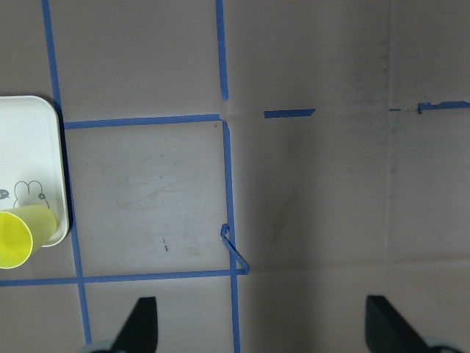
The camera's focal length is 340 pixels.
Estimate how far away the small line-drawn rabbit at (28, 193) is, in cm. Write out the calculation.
True size ≈ 4.4 cm
Edge pixels: (15, 193), (44, 194)
Apparent size = √((44 - 15)² + (194 - 193)²) = 29 px
Depth = focal length × true size / apparent size = 340 × 4.4 / 29 = 51.6 cm
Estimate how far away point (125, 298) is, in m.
0.538
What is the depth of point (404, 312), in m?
0.546
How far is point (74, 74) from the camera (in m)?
0.480
